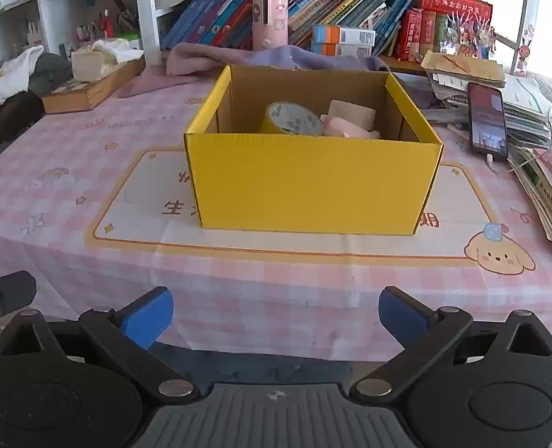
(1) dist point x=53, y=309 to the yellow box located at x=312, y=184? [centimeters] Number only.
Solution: 46.7
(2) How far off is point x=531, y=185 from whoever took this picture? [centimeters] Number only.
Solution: 42.7
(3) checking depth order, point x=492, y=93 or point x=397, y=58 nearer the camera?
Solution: point x=492, y=93
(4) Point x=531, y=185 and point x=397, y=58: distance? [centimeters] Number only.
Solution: 51.5
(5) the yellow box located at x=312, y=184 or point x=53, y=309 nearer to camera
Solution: yellow box located at x=312, y=184
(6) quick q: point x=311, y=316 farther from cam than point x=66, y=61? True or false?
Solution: false
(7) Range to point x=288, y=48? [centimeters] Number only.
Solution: 67.0
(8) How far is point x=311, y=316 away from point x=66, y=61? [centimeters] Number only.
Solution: 94.5
